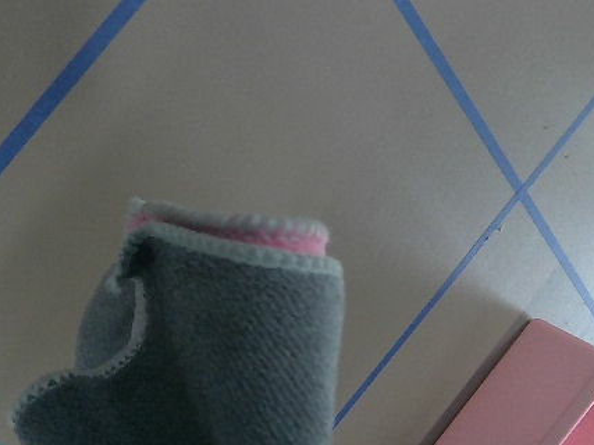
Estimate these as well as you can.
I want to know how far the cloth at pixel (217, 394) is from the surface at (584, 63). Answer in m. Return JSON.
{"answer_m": 0.533}
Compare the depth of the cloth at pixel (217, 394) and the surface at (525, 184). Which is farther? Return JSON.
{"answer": "surface at (525, 184)"}
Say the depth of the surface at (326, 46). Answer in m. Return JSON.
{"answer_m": 0.416}
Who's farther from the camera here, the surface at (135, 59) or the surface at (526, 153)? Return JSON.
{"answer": "surface at (526, 153)"}
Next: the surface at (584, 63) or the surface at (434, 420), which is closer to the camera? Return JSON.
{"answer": "surface at (584, 63)"}
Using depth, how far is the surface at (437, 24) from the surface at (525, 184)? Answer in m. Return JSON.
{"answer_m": 0.207}
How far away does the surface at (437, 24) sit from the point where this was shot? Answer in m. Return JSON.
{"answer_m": 0.464}
